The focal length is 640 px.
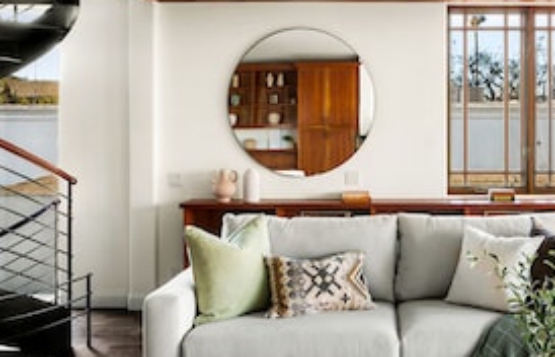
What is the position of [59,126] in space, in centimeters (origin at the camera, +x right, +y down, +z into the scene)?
(-172, -42, 549)

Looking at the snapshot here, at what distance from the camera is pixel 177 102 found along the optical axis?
5.20 m

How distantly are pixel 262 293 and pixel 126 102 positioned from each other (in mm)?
2804

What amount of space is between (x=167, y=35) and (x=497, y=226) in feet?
10.3

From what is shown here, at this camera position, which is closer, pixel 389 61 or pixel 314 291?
pixel 314 291

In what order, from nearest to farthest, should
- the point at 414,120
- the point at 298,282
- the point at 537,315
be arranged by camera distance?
the point at 537,315, the point at 298,282, the point at 414,120

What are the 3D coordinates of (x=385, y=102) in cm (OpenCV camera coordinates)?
(86, -60, 492)

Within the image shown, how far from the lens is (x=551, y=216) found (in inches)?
128

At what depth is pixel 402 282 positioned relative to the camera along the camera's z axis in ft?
10.7

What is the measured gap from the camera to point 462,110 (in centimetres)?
495

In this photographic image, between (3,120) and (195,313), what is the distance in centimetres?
350

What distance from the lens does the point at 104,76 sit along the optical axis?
214 inches

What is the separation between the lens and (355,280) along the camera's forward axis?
123 inches

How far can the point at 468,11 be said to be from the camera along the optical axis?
492 centimetres

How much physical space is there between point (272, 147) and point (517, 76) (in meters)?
2.04

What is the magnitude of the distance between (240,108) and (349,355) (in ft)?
9.09

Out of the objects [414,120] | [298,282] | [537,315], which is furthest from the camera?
[414,120]

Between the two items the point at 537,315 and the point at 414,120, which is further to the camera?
the point at 414,120

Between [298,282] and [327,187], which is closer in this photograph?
[298,282]

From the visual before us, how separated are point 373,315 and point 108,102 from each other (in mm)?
3298

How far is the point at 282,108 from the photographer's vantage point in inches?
199

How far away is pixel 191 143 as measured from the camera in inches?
204

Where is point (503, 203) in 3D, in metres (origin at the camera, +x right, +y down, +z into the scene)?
(1.64, 0.18, 4.44)
